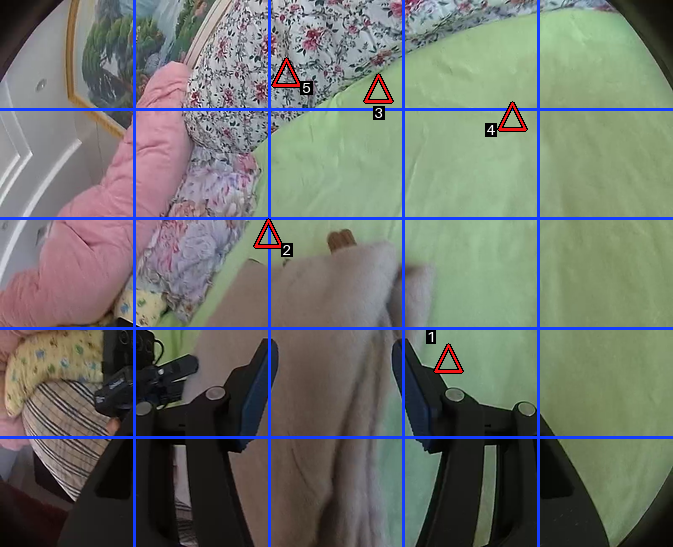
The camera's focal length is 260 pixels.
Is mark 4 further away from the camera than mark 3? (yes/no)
No

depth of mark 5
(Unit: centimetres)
38.0 centimetres

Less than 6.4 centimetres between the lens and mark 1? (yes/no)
No

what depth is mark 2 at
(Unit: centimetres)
46.6 centimetres

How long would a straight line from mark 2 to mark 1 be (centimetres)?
39.3 centimetres

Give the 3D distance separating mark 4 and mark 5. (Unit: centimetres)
40.6 centimetres

